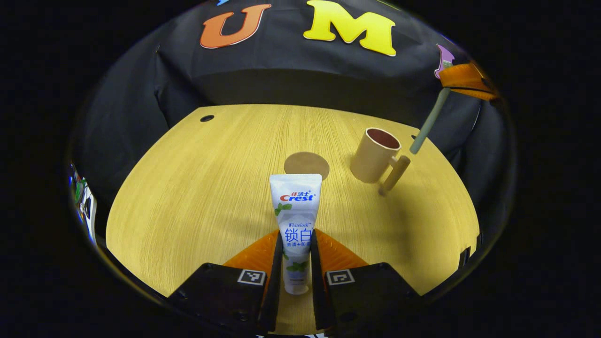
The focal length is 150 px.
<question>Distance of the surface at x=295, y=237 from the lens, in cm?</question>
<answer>Approx. 11.9 centimetres.</answer>
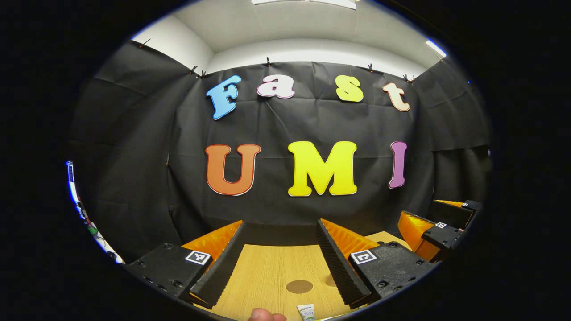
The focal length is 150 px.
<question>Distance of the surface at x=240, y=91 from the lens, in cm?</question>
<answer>Approx. 71.6 centimetres.</answer>
